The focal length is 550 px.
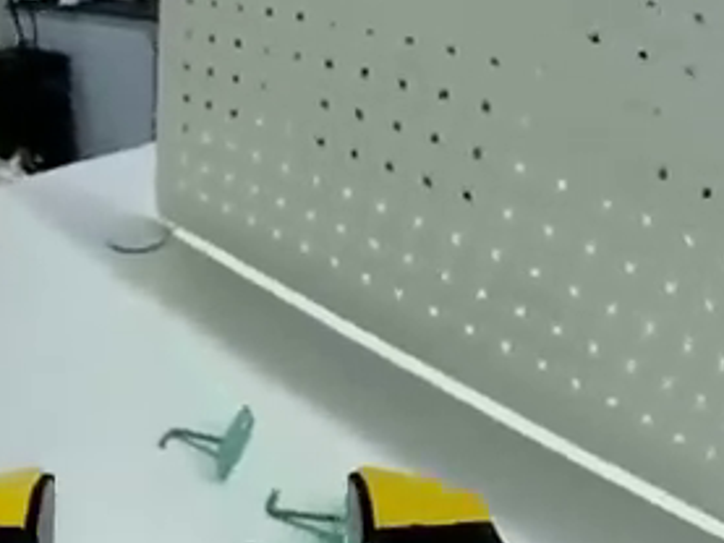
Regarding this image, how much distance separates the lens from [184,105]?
0.401m

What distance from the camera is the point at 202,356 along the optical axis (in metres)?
0.340

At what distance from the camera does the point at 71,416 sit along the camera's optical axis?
27.0 cm

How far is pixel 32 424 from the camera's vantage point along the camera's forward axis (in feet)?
0.838

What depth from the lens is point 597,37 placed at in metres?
0.238

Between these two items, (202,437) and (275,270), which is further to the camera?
(275,270)

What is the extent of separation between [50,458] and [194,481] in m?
0.077

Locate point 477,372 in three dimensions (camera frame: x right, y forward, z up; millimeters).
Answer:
(75, 344, -63)

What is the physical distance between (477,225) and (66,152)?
2500 millimetres

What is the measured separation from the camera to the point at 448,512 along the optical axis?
95 millimetres

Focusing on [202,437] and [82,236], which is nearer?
[202,437]

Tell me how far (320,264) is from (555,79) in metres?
0.203

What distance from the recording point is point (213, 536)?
0.233m

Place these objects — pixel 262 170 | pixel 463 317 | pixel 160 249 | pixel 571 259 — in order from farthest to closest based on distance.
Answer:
pixel 160 249, pixel 262 170, pixel 463 317, pixel 571 259

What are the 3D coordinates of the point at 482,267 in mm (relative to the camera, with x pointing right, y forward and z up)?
(71, 319, 1)

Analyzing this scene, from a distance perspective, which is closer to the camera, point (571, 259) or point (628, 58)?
point (628, 58)

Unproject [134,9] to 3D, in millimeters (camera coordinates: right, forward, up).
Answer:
(-964, 2108, 1181)

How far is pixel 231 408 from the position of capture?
1.012 feet

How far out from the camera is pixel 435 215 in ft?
1.064

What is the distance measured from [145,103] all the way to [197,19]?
1.889m

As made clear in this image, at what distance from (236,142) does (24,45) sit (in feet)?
8.321

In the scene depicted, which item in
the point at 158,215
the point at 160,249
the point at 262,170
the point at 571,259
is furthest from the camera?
the point at 158,215

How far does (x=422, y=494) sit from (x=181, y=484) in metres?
0.194
